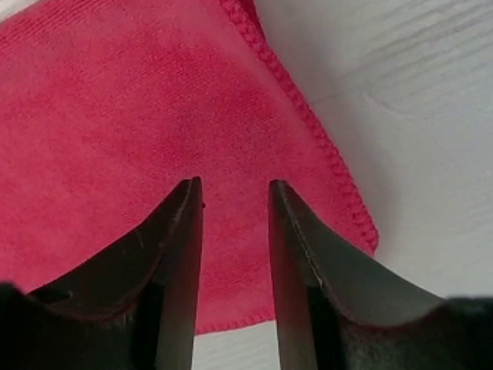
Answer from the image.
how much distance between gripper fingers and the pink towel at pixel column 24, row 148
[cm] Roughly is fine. Approx. 10 centimeters.
